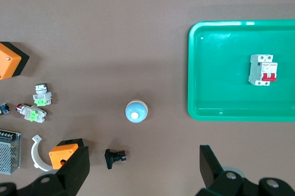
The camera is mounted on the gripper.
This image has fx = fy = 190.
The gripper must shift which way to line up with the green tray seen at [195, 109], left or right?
right
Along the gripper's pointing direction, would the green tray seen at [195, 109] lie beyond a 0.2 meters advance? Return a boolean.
true
